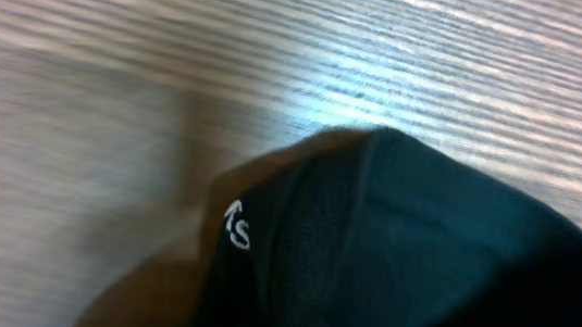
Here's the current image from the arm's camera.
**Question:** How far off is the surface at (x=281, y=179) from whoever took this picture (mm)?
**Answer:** 107 millimetres

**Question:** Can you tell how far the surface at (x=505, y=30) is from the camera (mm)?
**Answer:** 118 millimetres

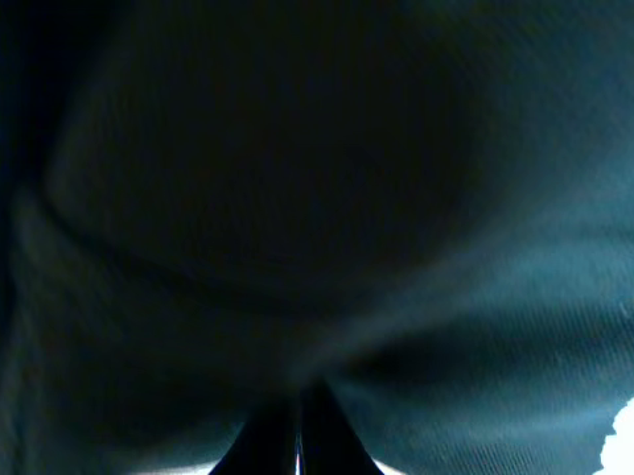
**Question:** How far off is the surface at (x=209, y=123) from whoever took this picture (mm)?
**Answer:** 71 millimetres

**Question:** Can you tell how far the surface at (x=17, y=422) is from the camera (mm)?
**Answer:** 93 millimetres

